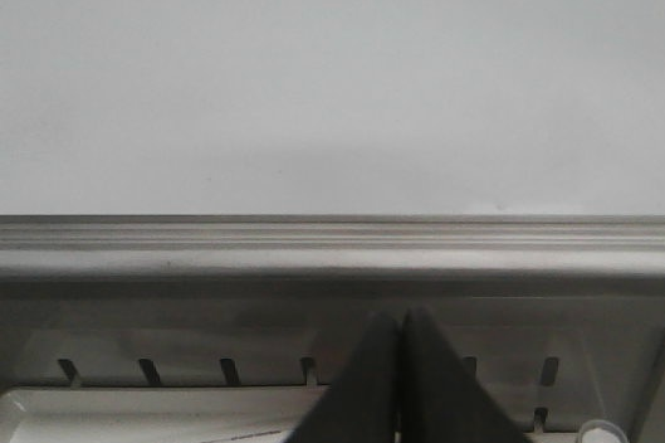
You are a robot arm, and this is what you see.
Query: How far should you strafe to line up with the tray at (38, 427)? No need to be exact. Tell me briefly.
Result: Best guess: 19 centimeters to the left.
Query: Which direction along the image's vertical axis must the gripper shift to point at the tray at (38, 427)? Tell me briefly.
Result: The answer is down.
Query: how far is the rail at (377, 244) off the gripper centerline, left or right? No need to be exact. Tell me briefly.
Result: I'd say 1 centimeter to the left.
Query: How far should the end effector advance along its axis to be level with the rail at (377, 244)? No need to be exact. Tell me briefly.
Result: Still 8 centimeters.
